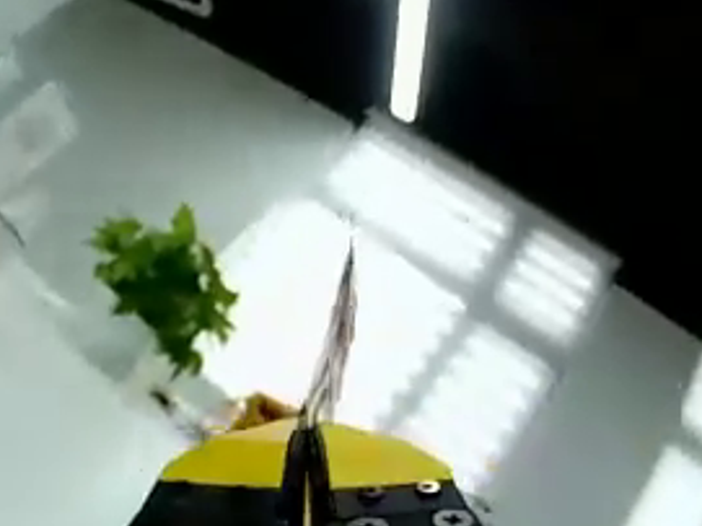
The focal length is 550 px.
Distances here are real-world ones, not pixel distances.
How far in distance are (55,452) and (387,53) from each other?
2883 millimetres

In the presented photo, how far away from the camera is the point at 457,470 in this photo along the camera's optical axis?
2375 mm

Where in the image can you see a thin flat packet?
(338, 327)

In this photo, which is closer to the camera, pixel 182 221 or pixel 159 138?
pixel 182 221

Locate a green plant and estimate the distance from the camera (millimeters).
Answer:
(164, 275), 1061 millimeters

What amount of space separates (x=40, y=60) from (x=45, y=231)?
4.976ft

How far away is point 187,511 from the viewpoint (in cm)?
8.0

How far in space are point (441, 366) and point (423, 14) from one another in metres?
1.61

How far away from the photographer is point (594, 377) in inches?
101.13

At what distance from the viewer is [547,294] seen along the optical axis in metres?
2.79

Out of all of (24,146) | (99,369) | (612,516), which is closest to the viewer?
(24,146)

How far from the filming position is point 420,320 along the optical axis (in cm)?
269.4

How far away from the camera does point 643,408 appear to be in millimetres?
2490

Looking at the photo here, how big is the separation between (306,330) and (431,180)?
1096 mm

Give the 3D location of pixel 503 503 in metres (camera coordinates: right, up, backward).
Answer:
(0.710, -1.118, -2.295)

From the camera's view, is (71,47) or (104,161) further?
(71,47)

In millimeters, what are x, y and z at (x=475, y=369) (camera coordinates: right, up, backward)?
(603, -523, -2597)

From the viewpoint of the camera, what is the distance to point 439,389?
100.29 inches

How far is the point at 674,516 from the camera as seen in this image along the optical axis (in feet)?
7.25
